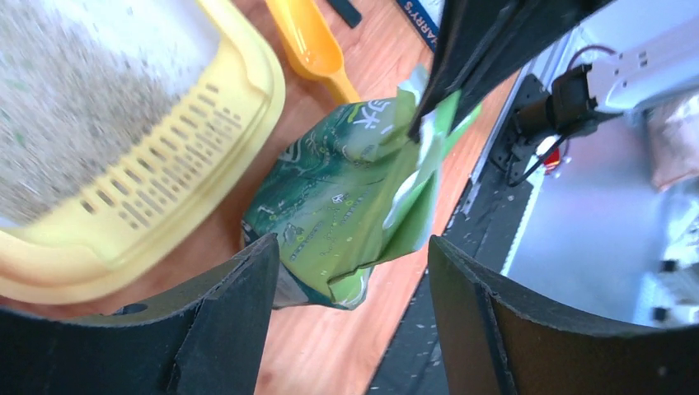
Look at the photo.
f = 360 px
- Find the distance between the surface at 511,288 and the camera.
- In this image, the depth of the surface at 511,288 is roughly 3.7 inches.
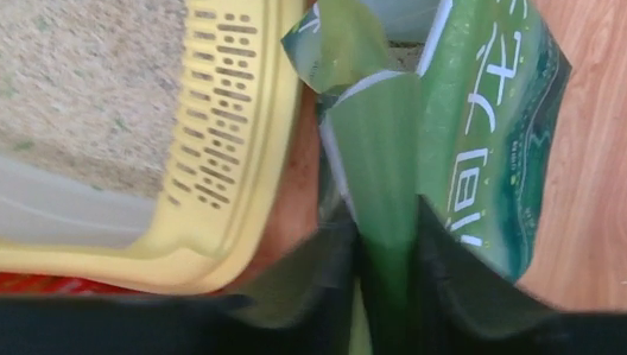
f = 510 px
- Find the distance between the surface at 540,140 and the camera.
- In this image, the depth of the surface at 540,140 is roughly 10.5 inches.
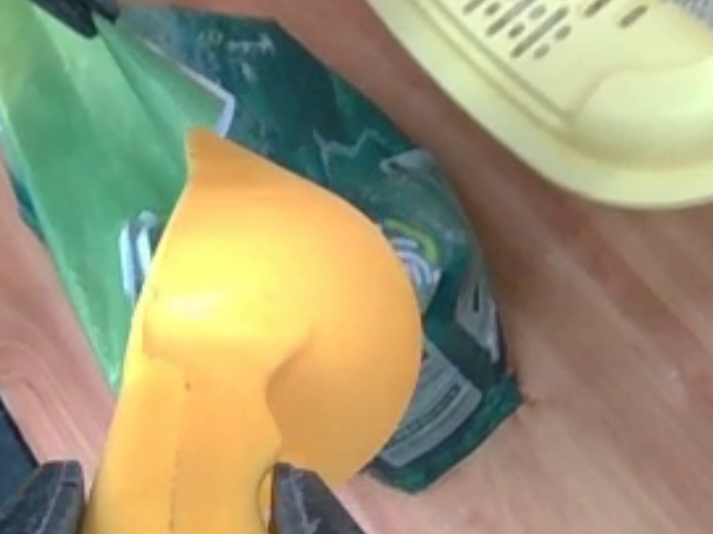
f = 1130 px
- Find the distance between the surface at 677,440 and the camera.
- In this image, the depth of the surface at 677,440 is roughly 18.3 inches.
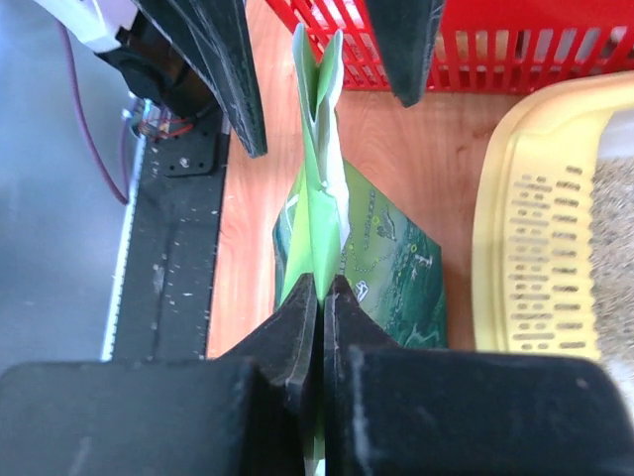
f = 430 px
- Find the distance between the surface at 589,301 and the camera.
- In this image, the depth of the surface at 589,301 is roughly 11.0 inches.
